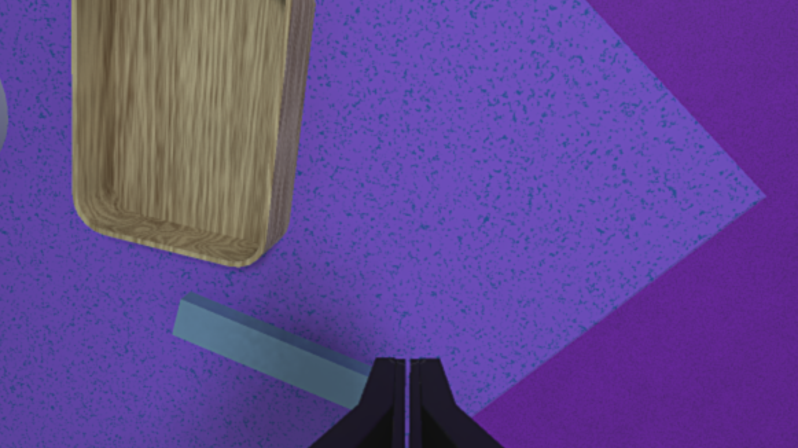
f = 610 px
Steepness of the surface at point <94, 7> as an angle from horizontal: 90 deg
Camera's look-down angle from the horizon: 68 deg
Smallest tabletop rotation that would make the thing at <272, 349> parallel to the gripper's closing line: 19 deg
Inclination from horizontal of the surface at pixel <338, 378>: 0 deg
